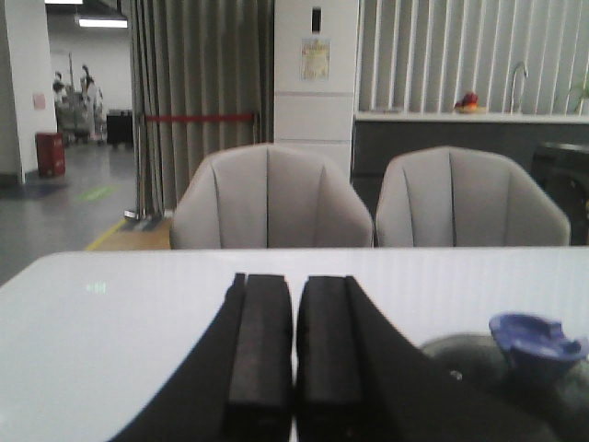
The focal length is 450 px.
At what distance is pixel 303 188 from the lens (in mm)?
1157

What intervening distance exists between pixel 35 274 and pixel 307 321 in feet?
2.557

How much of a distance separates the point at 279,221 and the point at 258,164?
15.8 cm

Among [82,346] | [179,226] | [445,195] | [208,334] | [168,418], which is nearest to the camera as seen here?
[168,418]

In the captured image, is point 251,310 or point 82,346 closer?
point 251,310

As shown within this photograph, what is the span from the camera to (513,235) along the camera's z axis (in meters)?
1.161

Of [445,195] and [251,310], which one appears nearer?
[251,310]

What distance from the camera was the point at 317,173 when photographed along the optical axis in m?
1.158

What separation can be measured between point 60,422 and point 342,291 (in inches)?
16.53

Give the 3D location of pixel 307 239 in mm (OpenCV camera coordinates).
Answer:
(32, 100, 1149)

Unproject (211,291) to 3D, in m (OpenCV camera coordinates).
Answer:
(-0.128, 0.139, 0.689)

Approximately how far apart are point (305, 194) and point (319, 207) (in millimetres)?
51

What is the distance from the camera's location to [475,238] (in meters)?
1.198

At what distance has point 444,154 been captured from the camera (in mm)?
1252

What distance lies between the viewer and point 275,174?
3.863 ft

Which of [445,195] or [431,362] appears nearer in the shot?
[431,362]

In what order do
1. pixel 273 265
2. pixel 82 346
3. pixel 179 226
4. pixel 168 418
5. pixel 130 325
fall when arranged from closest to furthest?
pixel 168 418 → pixel 82 346 → pixel 130 325 → pixel 273 265 → pixel 179 226

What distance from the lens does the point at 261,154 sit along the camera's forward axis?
118.7 centimetres

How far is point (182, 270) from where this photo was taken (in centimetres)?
76.9

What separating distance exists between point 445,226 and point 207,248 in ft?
2.052

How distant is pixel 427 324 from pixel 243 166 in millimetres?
682

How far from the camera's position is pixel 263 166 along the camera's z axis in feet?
3.865

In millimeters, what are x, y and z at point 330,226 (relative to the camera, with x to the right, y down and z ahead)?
(89, 66, 1121)
